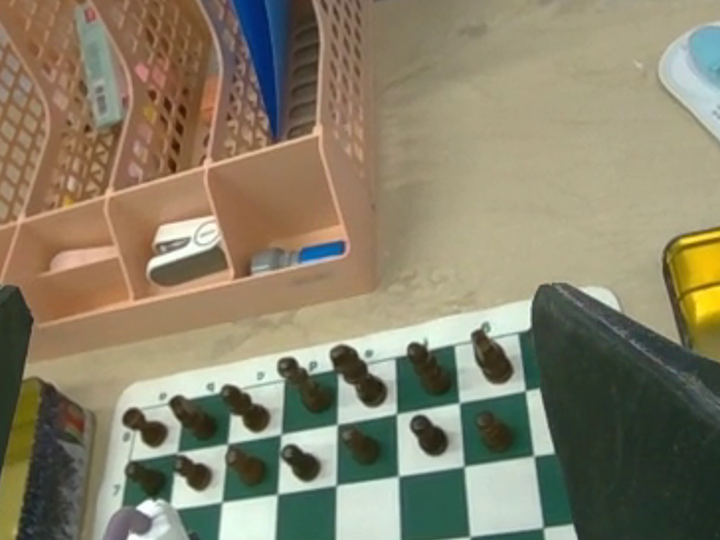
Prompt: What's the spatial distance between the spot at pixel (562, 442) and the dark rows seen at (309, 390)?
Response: 37.7 cm.

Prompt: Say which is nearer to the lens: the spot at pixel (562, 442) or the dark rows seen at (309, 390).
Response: The spot at pixel (562, 442).

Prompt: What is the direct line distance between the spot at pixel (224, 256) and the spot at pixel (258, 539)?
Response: 18.1 cm.

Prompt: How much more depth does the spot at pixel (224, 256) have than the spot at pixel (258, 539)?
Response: 7.7 cm.

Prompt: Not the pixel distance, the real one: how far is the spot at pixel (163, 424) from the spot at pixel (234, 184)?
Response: 16.2 cm.

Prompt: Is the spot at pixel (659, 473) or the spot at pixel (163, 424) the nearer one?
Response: The spot at pixel (659, 473).

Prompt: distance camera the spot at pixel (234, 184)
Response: 55.3 cm.

